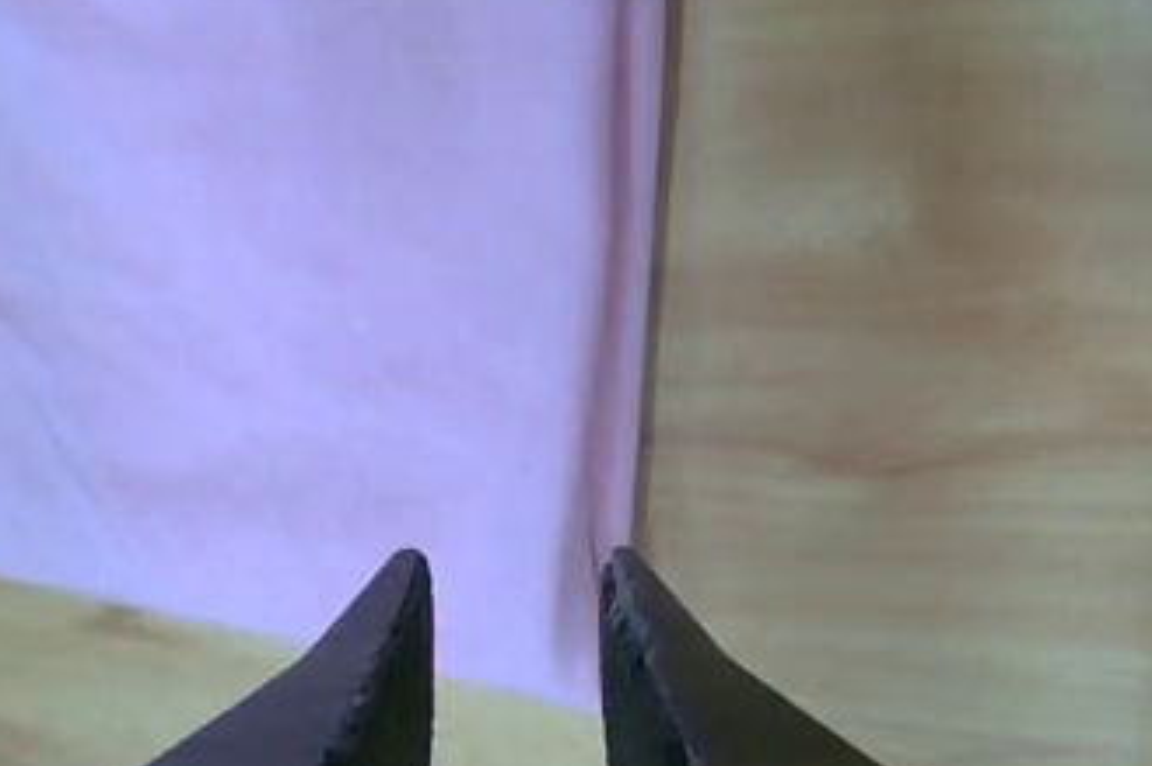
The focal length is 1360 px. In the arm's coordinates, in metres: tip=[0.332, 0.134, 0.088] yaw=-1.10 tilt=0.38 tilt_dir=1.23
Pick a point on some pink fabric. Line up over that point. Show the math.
Pink fabric: at (40, 22)
Going straight down, the gripper lands at: (647, 275)
Error right in the picture ≈ -0.091 m
Error up in the picture ≈ 0.034 m
Picture right, in the arm's axes = (cos(yaw), sin(yaw)) = (cos(-1.10), sin(-1.10)) = (0.454, -0.891)
Picture up, in the arm's axes = (-sin(yaw), cos(yaw)) = (0.891, 0.454)
Move = error right × picture right + error up × picture up = -0.091 × (0.454, -0.891) + 0.034 × (0.891, 0.454) = (-0.011, 0.097) m
Goal = tip + move = (0.332, 0.134) + (-0.011, 0.097) = (0.321, 0.231) m
Distance to move = √((-0.011)² + 0.097²) = 0.098 m
Already lined up (within 0.02 m)? 0.098 ≥ 0.02, so no
